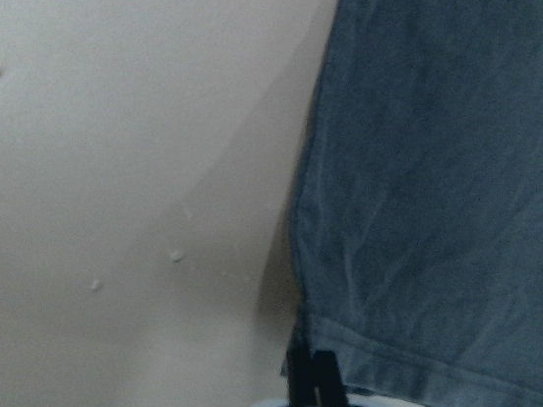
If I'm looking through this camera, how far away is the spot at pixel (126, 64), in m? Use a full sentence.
The spot at pixel (126, 64) lies at roughly 0.151 m from the camera.
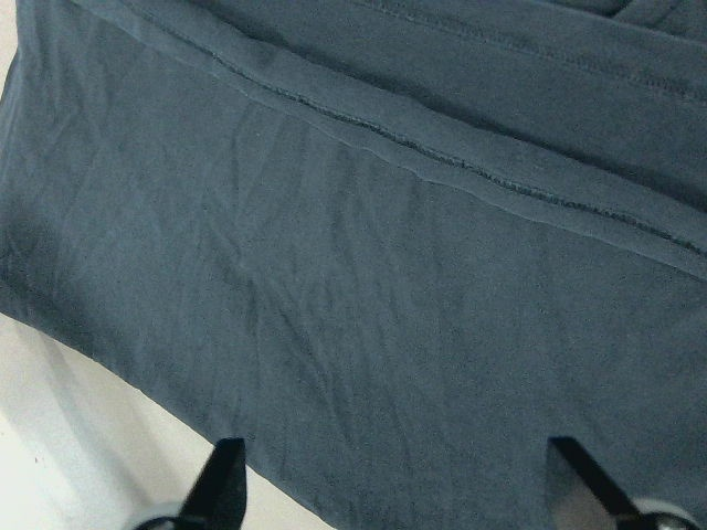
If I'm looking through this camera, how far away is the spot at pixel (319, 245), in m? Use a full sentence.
The spot at pixel (319, 245) lies at roughly 0.289 m from the camera.
